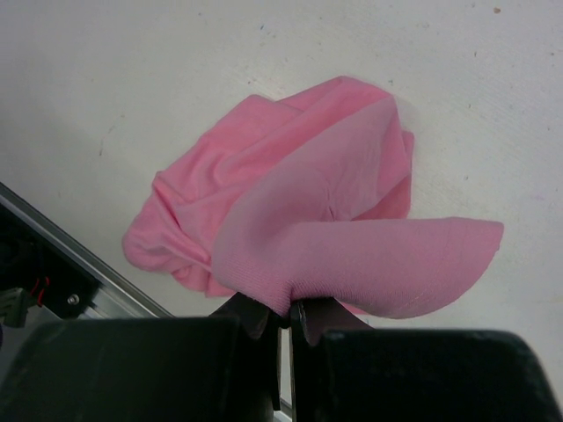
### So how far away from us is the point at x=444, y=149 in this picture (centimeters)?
About 37.0 centimeters.

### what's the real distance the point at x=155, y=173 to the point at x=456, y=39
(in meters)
About 0.371 meters.

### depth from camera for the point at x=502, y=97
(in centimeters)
About 35.8 centimeters.

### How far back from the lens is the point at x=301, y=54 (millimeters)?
About 387 millimeters.

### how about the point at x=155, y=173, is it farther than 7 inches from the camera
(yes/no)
Yes.

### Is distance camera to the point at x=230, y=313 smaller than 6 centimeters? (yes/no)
No.

